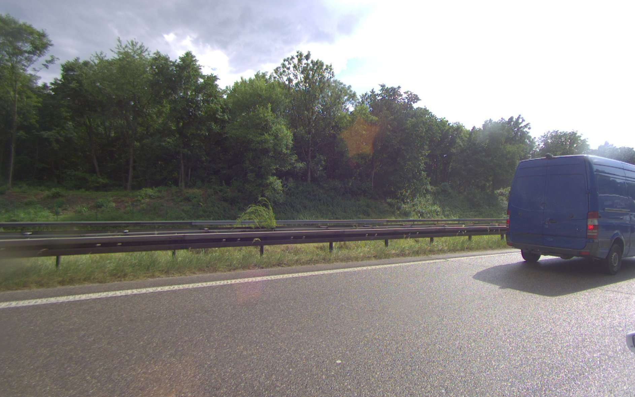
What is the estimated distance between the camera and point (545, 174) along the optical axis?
7.22m

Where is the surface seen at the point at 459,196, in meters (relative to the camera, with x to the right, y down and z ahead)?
(22.63, -0.35, 52.59)

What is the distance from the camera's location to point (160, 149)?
38814 millimetres

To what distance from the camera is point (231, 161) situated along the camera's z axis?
47145 millimetres

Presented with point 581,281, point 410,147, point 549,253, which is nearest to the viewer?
point 581,281

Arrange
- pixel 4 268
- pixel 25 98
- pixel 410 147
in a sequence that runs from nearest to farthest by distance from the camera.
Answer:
pixel 4 268
pixel 25 98
pixel 410 147

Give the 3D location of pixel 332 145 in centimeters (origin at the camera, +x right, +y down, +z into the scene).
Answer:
(231, -778, 5097)

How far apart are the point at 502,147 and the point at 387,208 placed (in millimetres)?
27827

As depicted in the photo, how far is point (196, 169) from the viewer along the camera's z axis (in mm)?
42140

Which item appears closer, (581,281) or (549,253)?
(581,281)

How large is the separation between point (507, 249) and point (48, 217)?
30.6 meters

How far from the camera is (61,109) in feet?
129

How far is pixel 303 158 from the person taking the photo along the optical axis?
150ft

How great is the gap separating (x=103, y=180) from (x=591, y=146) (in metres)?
88.3

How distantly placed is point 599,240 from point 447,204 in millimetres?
43157

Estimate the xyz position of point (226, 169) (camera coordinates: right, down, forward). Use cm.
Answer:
(-1258, -384, 4618)

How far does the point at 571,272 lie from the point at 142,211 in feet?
102

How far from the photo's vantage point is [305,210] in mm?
35911

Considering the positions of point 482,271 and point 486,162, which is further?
point 486,162

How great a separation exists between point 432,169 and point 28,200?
61902 millimetres

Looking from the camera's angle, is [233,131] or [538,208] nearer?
[538,208]

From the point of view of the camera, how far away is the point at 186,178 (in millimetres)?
37916

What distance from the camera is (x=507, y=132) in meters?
63.5
